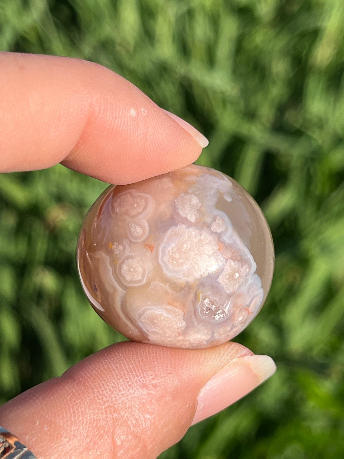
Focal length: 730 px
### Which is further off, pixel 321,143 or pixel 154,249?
Pixel 321,143

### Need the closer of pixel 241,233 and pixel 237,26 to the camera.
Pixel 241,233

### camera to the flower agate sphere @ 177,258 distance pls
11.7 cm

